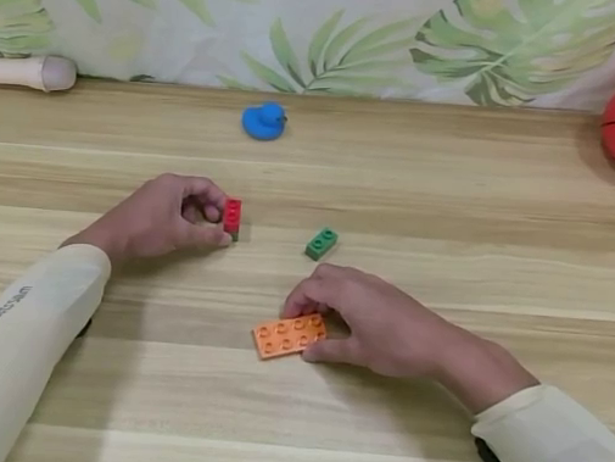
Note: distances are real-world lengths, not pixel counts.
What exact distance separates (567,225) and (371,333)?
30.1 centimetres

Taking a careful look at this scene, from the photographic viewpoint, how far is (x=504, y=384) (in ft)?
1.47

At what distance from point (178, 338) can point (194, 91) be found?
1.128 feet

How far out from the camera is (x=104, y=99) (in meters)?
0.68

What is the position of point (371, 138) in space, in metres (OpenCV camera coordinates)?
(0.074, -0.121, 0.698)

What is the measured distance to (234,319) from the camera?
54.9 centimetres

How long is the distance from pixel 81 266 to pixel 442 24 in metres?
0.45

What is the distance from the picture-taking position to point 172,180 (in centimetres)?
54.5

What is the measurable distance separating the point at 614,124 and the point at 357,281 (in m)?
0.39

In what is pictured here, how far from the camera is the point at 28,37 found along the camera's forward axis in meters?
0.62

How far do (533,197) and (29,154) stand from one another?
21.85 inches

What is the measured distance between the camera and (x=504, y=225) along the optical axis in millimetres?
656

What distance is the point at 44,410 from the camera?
0.48m

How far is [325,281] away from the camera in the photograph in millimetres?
522

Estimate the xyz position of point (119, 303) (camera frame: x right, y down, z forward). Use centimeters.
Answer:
(-17.4, 7.6, 54.6)

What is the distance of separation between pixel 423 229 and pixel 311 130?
0.590 ft

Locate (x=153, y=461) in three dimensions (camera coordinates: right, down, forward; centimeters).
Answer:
(-12.1, 19.7, 47.9)

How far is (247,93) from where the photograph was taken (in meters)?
0.72
